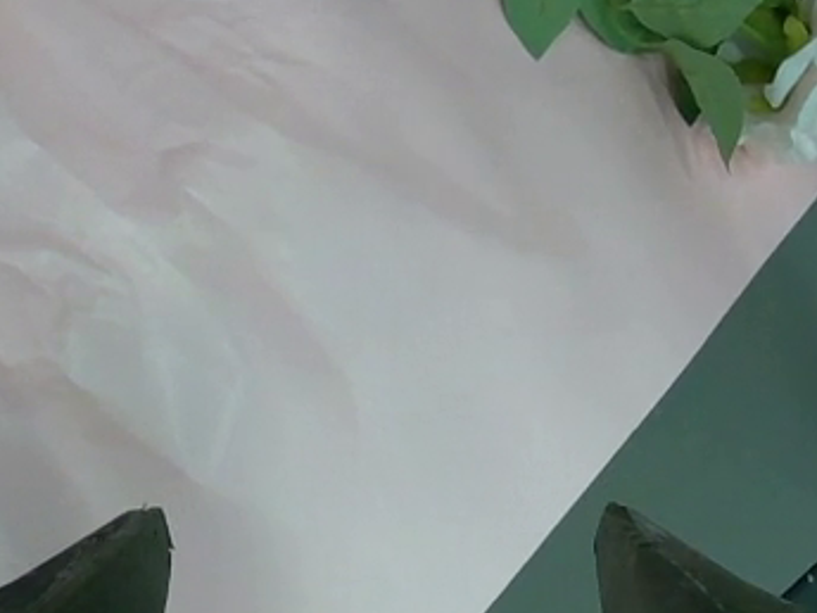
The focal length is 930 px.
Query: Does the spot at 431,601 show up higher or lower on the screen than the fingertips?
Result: The spot at 431,601 is lower in the photo.
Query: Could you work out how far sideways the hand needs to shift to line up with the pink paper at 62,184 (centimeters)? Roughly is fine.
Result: 8 cm to the left, approximately.
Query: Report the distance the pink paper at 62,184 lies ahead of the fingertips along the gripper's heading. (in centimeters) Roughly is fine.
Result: Looks like 12 cm.
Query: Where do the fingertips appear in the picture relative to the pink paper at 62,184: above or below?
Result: The fingertips appear below the pink paper at 62,184 in the picture.
